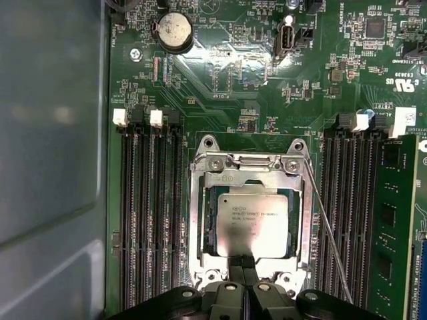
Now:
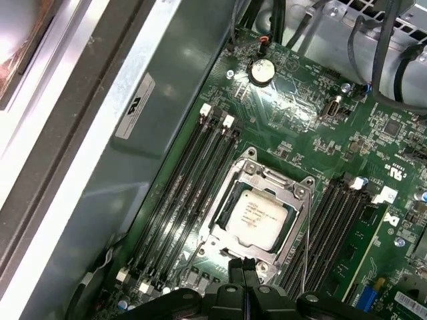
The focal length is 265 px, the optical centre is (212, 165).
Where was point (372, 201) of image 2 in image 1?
[390, 136]
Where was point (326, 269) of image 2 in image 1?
[366, 244]
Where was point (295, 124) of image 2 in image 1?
[248, 80]
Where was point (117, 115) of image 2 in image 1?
out of view
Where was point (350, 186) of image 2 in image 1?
[353, 129]
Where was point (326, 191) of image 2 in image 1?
[325, 148]
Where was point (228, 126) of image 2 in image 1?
[159, 124]
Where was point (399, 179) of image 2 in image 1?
[412, 89]
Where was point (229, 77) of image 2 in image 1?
[136, 58]
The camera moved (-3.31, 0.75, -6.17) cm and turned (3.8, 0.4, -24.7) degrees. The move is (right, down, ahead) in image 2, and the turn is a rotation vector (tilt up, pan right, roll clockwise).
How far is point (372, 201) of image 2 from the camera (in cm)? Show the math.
Same point in image 1: (390, 136)
Lens distortion: small
Corrected for the turn = (390, 136) rotated by (-3.8, -0.4, 24.7) degrees = (380, 230)
Shift in y = 230 - 201 = 29 px
Pixels from centre = 230 - 165 = 65 px
Depth = (focal length * move down - pixels from centre * move ahead) / shift = (265 * 0.75 - 65 * (-6.17)) / 29 = (198.75 - (-401.05)) / 29 = 599.8 / 29 = 20.7 cm
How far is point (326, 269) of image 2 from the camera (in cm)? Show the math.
Same point in image 1: (366, 244)
Lens distortion: small
Corrected for the turn = (366, 244) rotated by (-3.8, -0.4, 24.7) degrees = (316, 322)
Shift in y = 322 - 269 = 53 px
Pixels from centre = 322 - 165 = 157 px
Depth = (focal length * move down - pixels from centre * move ahead) / shift = (265 * 0.75 - 157 * (-6.17)) / 53 = (198.75 - (-968.69)) / 53 = 1167.44 / 53 = 22.0 cm
